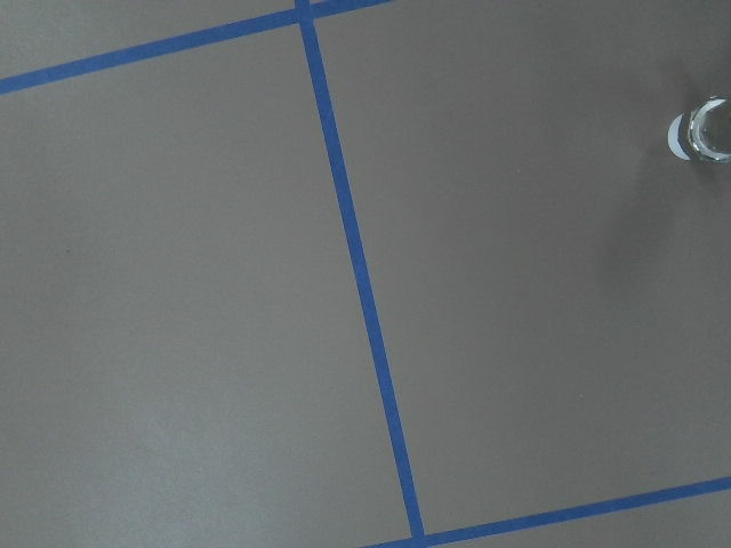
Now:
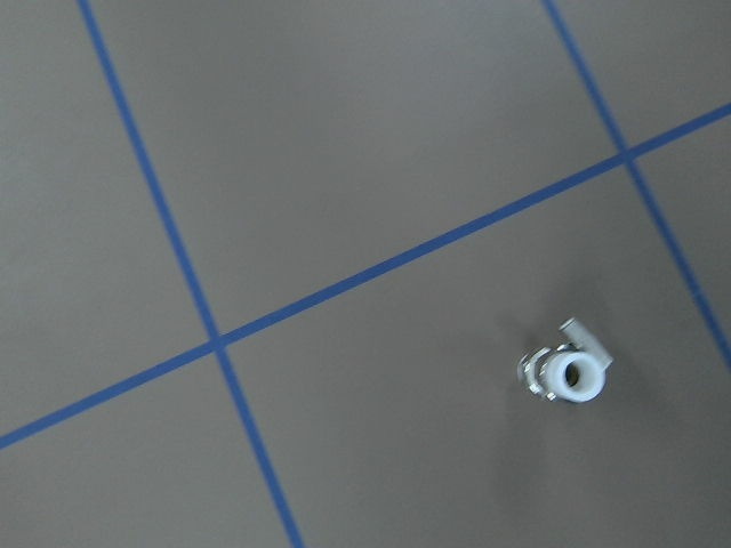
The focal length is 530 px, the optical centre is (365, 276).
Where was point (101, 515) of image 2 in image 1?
[137, 198]
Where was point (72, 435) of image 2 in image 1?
[112, 97]
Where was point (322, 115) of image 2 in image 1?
out of view
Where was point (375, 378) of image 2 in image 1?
[490, 103]
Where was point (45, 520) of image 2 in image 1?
[72, 190]
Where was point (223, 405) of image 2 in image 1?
[299, 98]
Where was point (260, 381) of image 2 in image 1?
[350, 77]
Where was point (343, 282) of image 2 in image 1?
out of view
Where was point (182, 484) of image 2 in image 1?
[236, 182]
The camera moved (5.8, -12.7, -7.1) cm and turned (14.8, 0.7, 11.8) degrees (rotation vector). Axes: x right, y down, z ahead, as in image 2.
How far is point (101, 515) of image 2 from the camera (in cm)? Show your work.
Same point in image 1: (137, 198)
Lens distortion: small
Without the rotation = (137, 198) rotated by (-14.8, -0.7, -11.8) degrees = (131, 384)
Shift in y = 384 - 515 = -131 px
Pixels from centre = 384 - 276 = 108 px
Depth = (focal length * move down - pixels from centre * move ahead) / shift = (530 * (-12.7) - 108 * (-7.1)) / (-131) = (-6731 - (-766.8)) / (-131) = -5964.2 / (-131) = 45.5 cm
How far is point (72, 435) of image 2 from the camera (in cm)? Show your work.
Same point in image 1: (112, 97)
Lens distortion: small
Without the rotation = (112, 97) rotated by (-14.8, -0.7, -11.8) degrees = (98, 292)
Shift in y = 292 - 435 = -143 px
Pixels from centre = 292 - 276 = 16 px
Depth = (focal length * move down - pixels from centre * move ahead) / shift = (530 * (-12.7) - 16 * (-7.1)) / (-143) = (-6731 - (-113.6)) / (-143) = -6617.4 / (-143) = 46.3 cm
